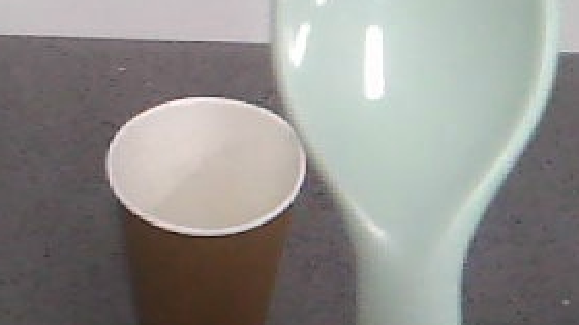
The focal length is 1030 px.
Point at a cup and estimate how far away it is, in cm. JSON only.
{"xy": [205, 170], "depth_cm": 50.9}
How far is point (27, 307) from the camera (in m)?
0.543
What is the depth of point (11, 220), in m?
0.587
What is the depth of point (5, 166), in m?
0.617
